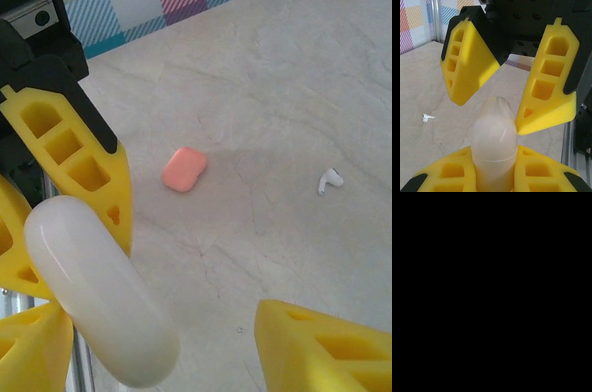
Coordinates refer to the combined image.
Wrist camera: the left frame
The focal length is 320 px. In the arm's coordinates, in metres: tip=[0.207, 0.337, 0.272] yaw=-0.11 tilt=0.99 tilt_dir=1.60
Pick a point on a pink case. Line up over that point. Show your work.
Pink case: at (184, 169)
Where the gripper would land: (163, 318)
Gap right in the image ≈ -0.021 m (measured in the arm's xy plane; from this camera angle, the point appears right of the landing spot)
Gap up in the image ≈ 0.216 m
Image right, in the arm's axes = (cos(yaw), sin(yaw)) = (cos(-0.11), sin(-0.11)) = (0.994, -0.110)
Image up, in the arm's axes = (-sin(yaw), cos(yaw)) = (0.110, 0.994)
Move = gap right × image right + gap up × image up = -0.021 × (0.994, -0.110) + 0.216 × (0.110, 0.994) = (0.003, 0.217) m
New position = tip + move = (0.207, 0.337) + (0.003, 0.217) = (0.210, 0.554) m
Length of the move = √(0.003² + 0.217²) = 0.217 m
Lined up already (within 0.02 m)? 0.217 ≥ 0.02, so no
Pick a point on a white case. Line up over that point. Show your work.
White case: at (101, 286)
Where the gripper would land: (163, 318)
Gap right in the image ≈ -0.013 m
Gap up in the image ≈ 0.005 m
Image right, in the arm's axes = (cos(yaw), sin(yaw)) = (cos(-0.11), sin(-0.11)) = (0.994, -0.110)
Image up, in the arm's axes = (-sin(yaw), cos(yaw)) = (0.110, 0.994)
Move = gap right × image right + gap up × image up = -0.013 × (0.994, -0.110) + 0.005 × (0.110, 0.994) = (-0.012, 0.006) m
New position = tip + move = (0.207, 0.337) + (-0.012, 0.006) = (0.195, 0.343) m
Length of the move = √((-0.012)² + 0.006²) = 0.013 m
Lined up already (within 0.02 m)? 0.013 < 0.02, so yes
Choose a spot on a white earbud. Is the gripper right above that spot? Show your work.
White earbud: at (329, 179)
Where the gripper would land: (163, 318)
Gap right in the image ≈ 0.146 m
Gap up in the image ≈ 0.183 m
Image right, in the arm's axes = (cos(yaw), sin(yaw)) = (cos(-0.11), sin(-0.11)) = (0.994, -0.110)
Image up, in the arm's axes = (-sin(yaw), cos(yaw)) = (0.110, 0.994)
Move = gap right × image right + gap up × image up = 0.146 × (0.994, -0.110) + 0.183 × (0.110, 0.994) = (0.165, 0.166) m
New position = tip + move = (0.207, 0.337) + (0.165, 0.166) = (0.372, 0.503) m
Length of the move = √(0.165² + 0.166²) = 0.234 m
Lined up (within 0.02 m)? 0.234 ≥ 0.02, so no
